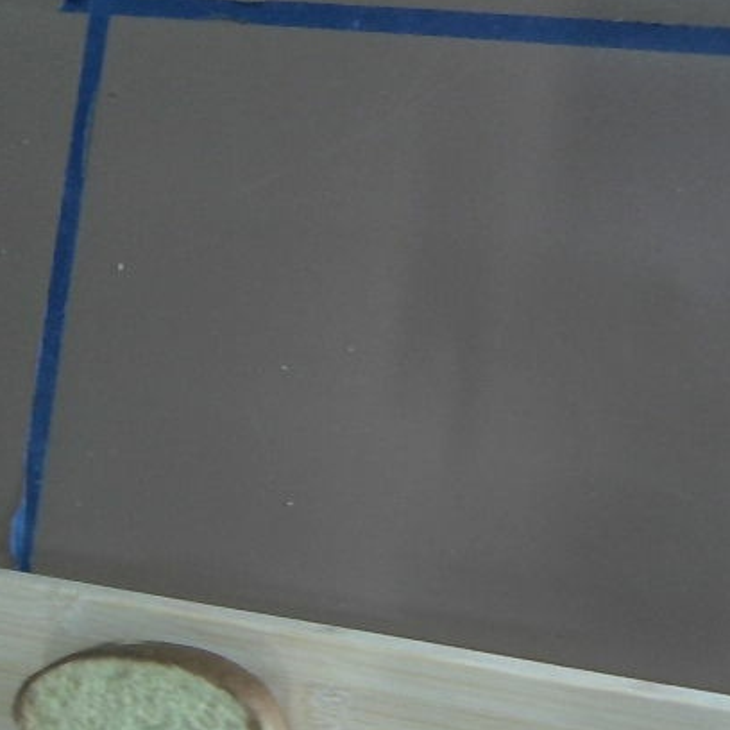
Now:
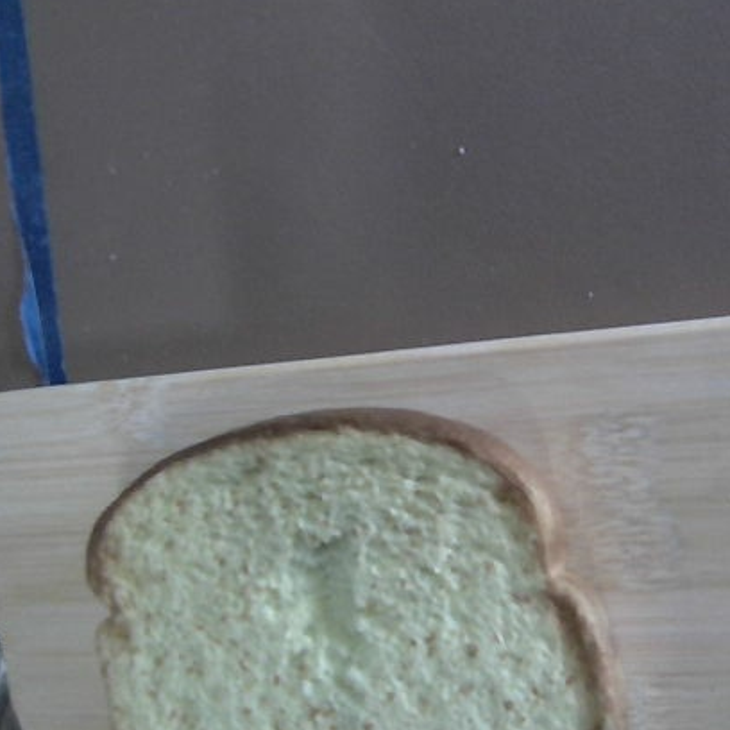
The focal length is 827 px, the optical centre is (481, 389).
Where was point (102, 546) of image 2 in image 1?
[25, 695]
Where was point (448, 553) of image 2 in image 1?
out of view
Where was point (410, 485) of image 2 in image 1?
[202, 707]
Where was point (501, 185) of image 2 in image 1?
[307, 530]
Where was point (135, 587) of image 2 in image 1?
[38, 723]
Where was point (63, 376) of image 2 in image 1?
[28, 566]
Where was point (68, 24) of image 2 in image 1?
[85, 365]
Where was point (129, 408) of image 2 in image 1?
[62, 607]
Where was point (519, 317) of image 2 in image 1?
[301, 607]
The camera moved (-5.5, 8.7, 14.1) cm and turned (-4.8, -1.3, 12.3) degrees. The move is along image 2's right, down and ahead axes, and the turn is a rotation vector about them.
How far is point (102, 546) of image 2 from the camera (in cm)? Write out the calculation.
In image 1: (25, 695)
Lens distortion: small
Without the rotation = (25, 695) rotated by (4.8, 1.3, -12.3) degrees = (128, 699)
Shift in y = 699 - 546 = 153 px
Pixels from centre = 699 - 389 = 310 px
Depth = (focal length * move down - pixels from centre * move ahead) / shift = (827 * 8.7 - 310 * 14.1) / 153 = (7194.9 - 4371) / 153 = 2823.9 / 153 = 18.5 cm
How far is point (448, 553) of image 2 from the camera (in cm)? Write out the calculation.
In image 1: out of view, so can't triangulate
Estimated depth ~ 16.7 cm
